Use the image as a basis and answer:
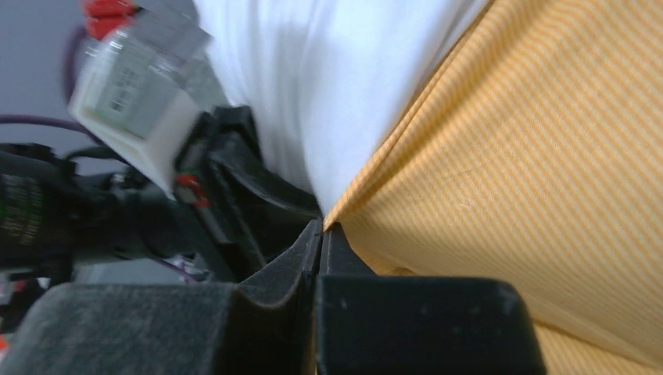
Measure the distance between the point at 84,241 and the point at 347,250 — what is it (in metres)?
0.152

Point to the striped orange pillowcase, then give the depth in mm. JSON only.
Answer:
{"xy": [532, 156], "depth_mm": 96}

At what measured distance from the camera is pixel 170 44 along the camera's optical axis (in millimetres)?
129

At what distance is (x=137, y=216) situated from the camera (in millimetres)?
189

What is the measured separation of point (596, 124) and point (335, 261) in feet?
0.255

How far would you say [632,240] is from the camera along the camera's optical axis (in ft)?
0.284

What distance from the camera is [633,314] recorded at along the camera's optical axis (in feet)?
0.324

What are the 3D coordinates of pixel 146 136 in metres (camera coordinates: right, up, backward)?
(-0.078, 0.020, -0.138)

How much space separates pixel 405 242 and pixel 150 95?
11.5 centimetres

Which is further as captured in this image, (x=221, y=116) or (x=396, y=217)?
(x=221, y=116)

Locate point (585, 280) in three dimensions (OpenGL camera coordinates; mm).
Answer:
(73, -28, -98)

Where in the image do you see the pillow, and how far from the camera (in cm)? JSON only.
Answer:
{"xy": [328, 78], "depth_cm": 14.3}

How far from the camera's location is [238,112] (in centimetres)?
18.4

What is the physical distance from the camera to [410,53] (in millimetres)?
114

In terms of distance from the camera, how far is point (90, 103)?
0.126 metres

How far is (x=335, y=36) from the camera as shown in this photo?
13.8cm

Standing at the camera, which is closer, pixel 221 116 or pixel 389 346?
pixel 389 346

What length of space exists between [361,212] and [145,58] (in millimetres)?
99

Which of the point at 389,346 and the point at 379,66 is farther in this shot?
the point at 379,66
